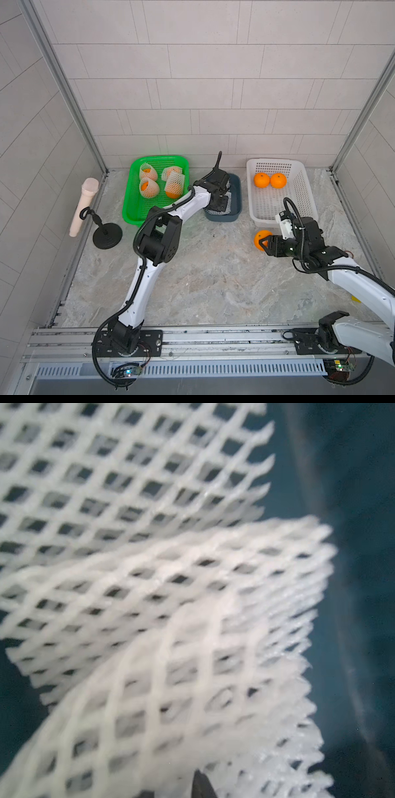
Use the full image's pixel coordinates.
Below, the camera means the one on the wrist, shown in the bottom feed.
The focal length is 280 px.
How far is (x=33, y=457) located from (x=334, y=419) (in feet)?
0.349

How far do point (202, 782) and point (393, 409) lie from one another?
0.122m

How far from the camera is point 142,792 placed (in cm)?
7.7

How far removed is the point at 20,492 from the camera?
0.268 feet

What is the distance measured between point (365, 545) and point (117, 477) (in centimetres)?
9.5

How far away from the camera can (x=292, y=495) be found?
126mm

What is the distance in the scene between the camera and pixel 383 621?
11.6cm

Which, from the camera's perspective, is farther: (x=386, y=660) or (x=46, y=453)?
(x=386, y=660)

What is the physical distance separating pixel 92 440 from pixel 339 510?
97mm

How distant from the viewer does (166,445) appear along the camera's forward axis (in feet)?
0.288

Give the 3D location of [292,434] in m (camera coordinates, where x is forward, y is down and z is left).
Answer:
(0.126, -0.064, -0.039)

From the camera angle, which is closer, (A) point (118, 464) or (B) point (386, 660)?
(A) point (118, 464)

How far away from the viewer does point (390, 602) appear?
11.1 cm

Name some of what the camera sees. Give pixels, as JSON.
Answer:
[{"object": "flattened white net", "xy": [105, 467]}, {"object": "limp white foam net", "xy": [153, 700]}]

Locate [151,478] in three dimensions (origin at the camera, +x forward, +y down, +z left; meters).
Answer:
(0.086, -0.034, 0.014)

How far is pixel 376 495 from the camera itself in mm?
107

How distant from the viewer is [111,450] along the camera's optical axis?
0.271 feet
